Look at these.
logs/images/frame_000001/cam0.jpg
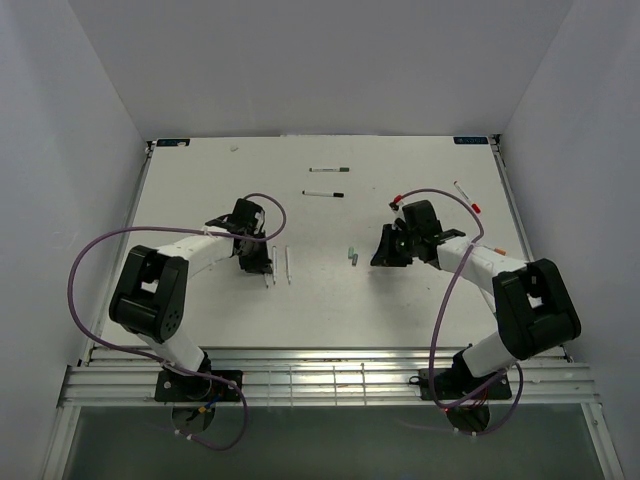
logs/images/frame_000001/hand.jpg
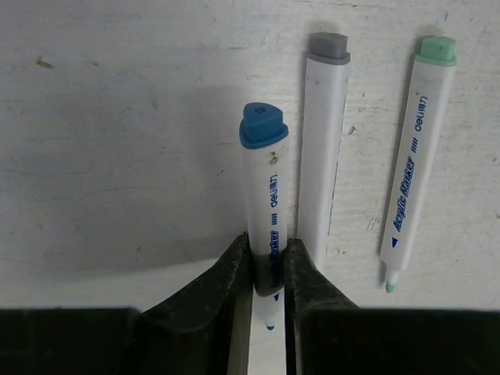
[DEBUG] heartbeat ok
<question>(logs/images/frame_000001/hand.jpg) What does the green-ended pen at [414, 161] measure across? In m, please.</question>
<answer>Around 0.012 meters</answer>
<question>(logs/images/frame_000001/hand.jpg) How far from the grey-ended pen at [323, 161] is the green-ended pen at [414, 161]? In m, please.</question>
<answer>Around 0.035 meters</answer>
